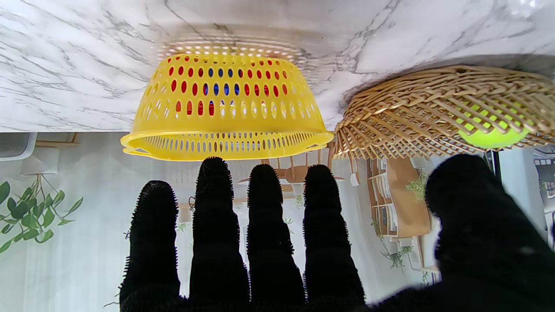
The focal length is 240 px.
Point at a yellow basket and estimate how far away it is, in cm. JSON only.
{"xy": [228, 107], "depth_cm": 15.5}
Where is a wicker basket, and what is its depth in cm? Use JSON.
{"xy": [407, 117], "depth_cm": 22.6}
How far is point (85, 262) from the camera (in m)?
0.537
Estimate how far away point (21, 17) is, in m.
0.133
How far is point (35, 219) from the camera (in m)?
0.529
